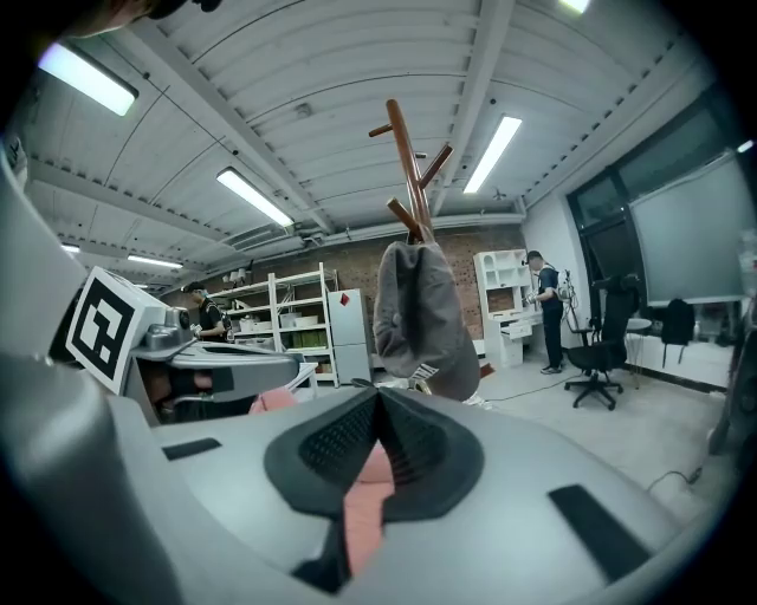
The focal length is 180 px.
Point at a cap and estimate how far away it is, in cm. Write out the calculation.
Position in the image: (421, 334)
Endpoints: (375, 337), (460, 312)
Span in the image = sqrt((460 - 375)**2 + (337 - 312)**2) = 89 px
Actual span ~ 12.1 cm
Depth = focal length * actual span / span in the image = 180 * 12.1 / 89 = 24.5 cm
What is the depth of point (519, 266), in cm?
262.4
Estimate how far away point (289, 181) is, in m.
1.63
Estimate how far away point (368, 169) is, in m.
1.81
